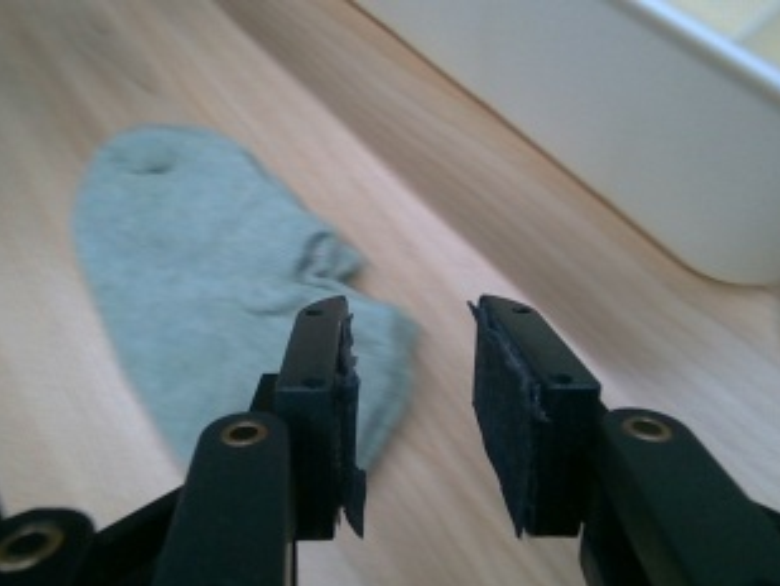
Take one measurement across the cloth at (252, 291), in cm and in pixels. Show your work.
Actual size ≈ 8.4 cm
Endpoints: (135, 383), (332, 229)
Size in pixels = √((332 - 135)² + (383 - 229)²) = 250 px
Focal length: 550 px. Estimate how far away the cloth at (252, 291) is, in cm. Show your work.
Depth = focal length · actual size / size in pixels = 550 · 8.4 / 250 = 18.5 cm
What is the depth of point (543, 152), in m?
0.20
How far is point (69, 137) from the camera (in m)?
0.23
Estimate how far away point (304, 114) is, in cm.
22.0
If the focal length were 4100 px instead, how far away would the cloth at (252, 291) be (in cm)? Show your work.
Depth = focal length · actual size / size in pixels = 4100 · 8.4 / 250 = 137.8 cm
